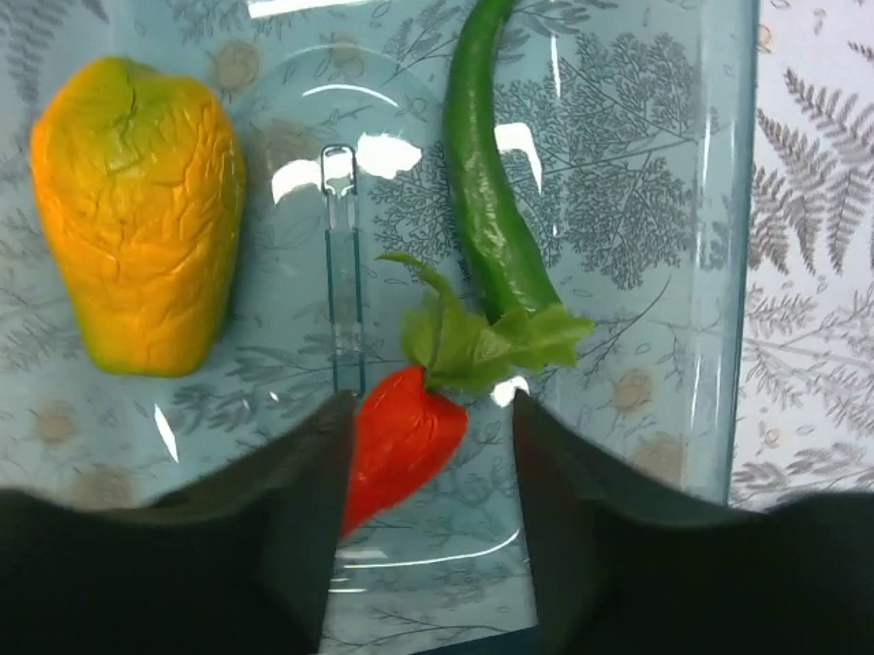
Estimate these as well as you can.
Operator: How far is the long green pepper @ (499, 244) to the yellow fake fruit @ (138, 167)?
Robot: Measured point to point, the long green pepper @ (499, 244) and the yellow fake fruit @ (138, 167) are 123 mm apart.
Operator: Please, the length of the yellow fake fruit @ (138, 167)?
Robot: The longest side of the yellow fake fruit @ (138, 167) is approximately 103 mm.
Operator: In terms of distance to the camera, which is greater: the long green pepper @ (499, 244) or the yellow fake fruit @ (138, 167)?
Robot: Ranking the long green pepper @ (499, 244) and the yellow fake fruit @ (138, 167) by depth, the farther comes out as the long green pepper.
